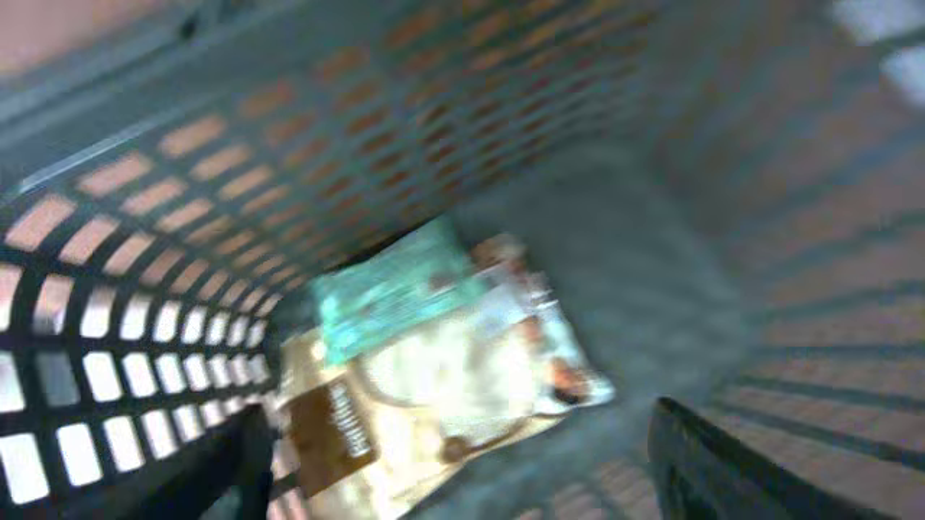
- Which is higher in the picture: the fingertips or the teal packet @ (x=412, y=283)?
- the teal packet @ (x=412, y=283)
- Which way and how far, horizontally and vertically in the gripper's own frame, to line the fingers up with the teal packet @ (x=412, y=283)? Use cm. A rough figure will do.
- 4 cm left, 10 cm down
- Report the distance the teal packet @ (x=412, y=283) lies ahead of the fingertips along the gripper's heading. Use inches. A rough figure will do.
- around 9 in
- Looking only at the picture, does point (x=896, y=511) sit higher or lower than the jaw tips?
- lower
